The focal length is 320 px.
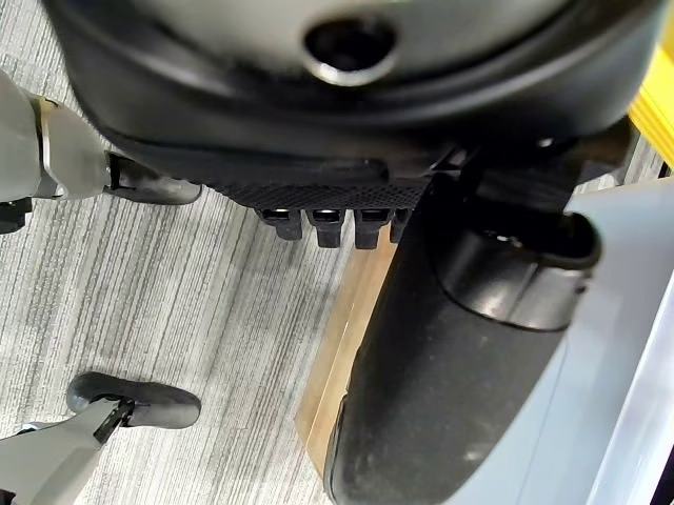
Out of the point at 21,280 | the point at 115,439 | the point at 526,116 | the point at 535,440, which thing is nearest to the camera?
the point at 526,116

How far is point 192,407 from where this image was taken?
0.560 metres

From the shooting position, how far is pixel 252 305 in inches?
22.53

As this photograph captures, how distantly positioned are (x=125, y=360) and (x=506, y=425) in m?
0.621

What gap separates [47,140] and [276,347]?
44.9 centimetres

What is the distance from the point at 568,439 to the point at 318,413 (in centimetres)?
45.4

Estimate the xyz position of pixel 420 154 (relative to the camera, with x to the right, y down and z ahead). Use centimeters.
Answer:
(1.3, -2.2, 6.4)

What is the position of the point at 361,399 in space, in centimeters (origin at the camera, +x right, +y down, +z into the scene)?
(0.2, 4.3, 10.2)

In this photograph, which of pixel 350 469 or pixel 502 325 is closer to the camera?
pixel 502 325

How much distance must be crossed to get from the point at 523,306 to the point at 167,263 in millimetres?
568

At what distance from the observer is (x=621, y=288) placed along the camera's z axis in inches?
8.89

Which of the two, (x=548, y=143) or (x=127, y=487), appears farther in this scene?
(x=127, y=487)

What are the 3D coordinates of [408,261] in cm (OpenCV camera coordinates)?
(1.3, -0.1, 8.1)

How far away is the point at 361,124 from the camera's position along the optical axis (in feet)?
0.187

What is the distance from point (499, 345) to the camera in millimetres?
77

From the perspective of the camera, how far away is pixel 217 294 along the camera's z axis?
55.1cm

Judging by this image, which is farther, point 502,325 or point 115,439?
point 115,439

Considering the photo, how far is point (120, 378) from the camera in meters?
0.531

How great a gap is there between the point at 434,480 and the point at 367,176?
0.299 feet

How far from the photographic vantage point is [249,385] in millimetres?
598

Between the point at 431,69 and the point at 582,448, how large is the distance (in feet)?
0.902

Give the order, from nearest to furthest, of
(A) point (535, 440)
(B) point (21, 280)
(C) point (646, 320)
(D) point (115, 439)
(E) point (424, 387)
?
(E) point (424, 387)
(C) point (646, 320)
(A) point (535, 440)
(B) point (21, 280)
(D) point (115, 439)

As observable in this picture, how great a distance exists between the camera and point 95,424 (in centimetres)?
41.4
